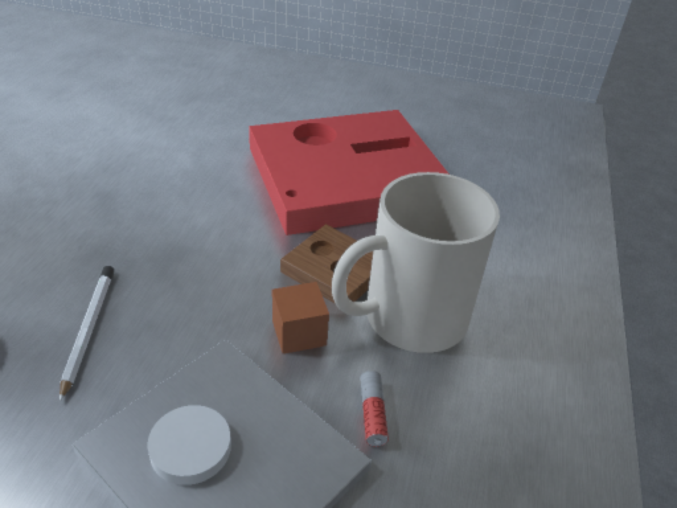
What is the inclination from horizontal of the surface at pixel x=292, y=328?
90 degrees.
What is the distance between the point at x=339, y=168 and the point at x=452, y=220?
6.1 inches.
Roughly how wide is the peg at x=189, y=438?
1.9 inches.
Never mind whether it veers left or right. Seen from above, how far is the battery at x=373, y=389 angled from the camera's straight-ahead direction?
6 degrees.
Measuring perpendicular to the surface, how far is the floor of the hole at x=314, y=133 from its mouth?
0.6 inches.
